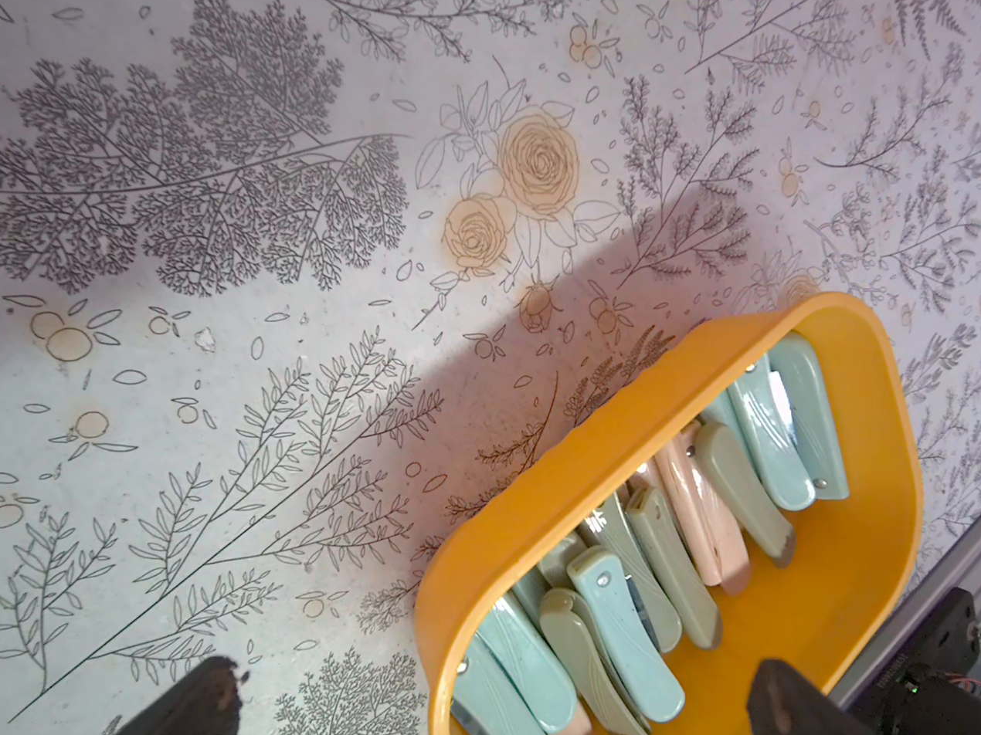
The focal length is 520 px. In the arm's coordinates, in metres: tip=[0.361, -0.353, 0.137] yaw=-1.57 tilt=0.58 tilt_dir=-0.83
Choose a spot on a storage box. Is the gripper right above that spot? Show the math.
Storage box: at (811, 608)
Where the gripper would land: (371, 491)
Offset right in the picture ≈ 0.215 m
Offset up in the picture ≈ -0.075 m
Picture right, in the arm's axes = (cos(yaw), sin(yaw)) = (cos(-1.57), sin(-1.57)) = (0.001, -1.000)
Picture up, in the arm's axes = (-sin(yaw), cos(yaw)) = (1.000, 0.001)
Move = offset right * picture right + offset up * picture up = 0.215 * (0.001, -1.000) + (-0.075) * (1.000, 0.001) = (-0.075, -0.215) m
Target = tip + move = (0.361, -0.353) + (-0.075, -0.215) = (0.286, -0.568) m
Distance to move = sqrt((-0.075)^2 + (-0.215)^2) = 0.228 m
Lined up (within 0.02 m)? 0.228 >= 0.02, so no
